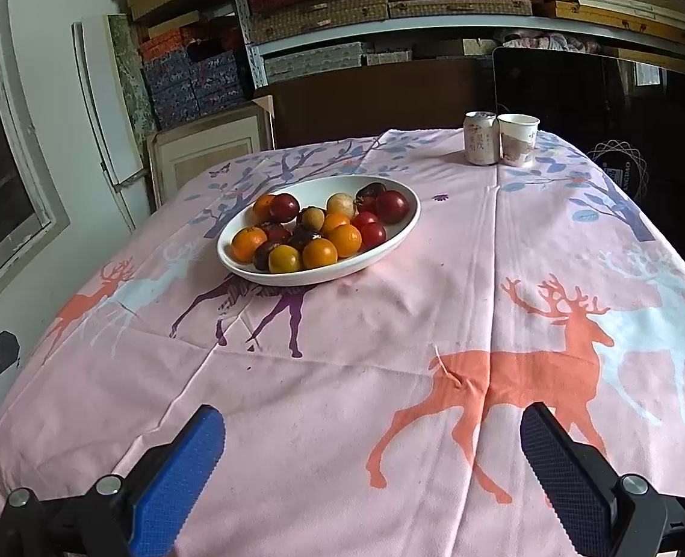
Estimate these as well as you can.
viewer distance to the drink can at (480, 138) (centimeters) ... 57.3
closer one (the paper cup at (519, 140), the surface at (398, 119)) ... paper cup at (519, 140)
3D dist the paper cup at (519, 140) to the drink can at (480, 138) (centimeters) ... 6.8
closer one (the surface at (515, 271), the surface at (262, 413)) ... surface at (262, 413)
camera range to the surface at (366, 114) (centimeters) ... 132.8
the surface at (366, 114) / the surface at (605, 130) distance (centimeters) ... 91.4
depth reading for the surface at (605, 130) (centimeters) ... 102.6
line length the surface at (548, 376) to the surface at (599, 443) (centimeters) ... 6.9
